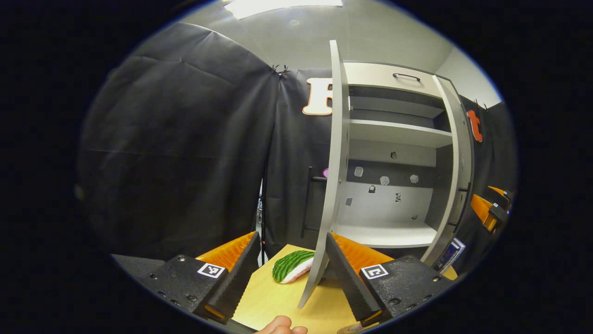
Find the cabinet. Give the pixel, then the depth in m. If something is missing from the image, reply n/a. [394, 134], 0.47 m
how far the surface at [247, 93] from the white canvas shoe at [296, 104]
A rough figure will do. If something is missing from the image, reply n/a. n/a
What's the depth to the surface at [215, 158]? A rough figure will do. About 0.58 m.
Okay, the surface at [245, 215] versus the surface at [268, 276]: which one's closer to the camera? The surface at [268, 276].
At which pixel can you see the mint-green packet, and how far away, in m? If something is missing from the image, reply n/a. n/a
